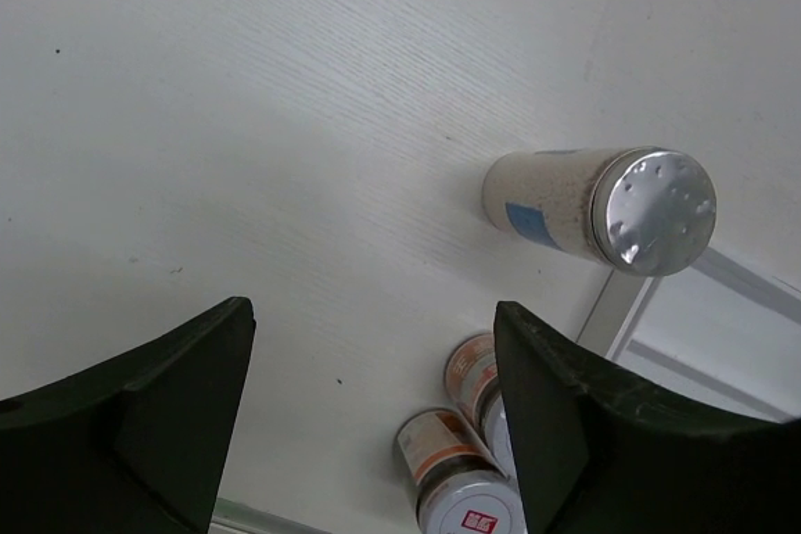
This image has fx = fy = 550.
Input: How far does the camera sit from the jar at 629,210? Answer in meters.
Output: 0.237 m
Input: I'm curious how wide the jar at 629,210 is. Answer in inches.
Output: 2.1 in
